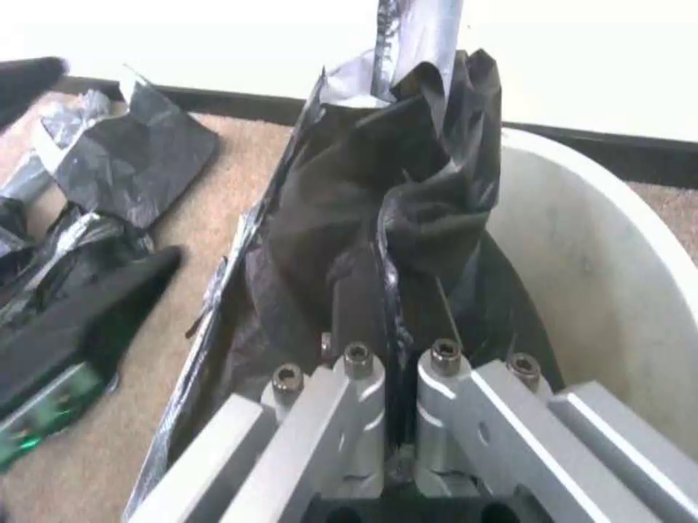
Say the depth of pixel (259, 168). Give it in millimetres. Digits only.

706

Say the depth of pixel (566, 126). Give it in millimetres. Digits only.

499

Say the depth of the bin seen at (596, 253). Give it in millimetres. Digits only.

223

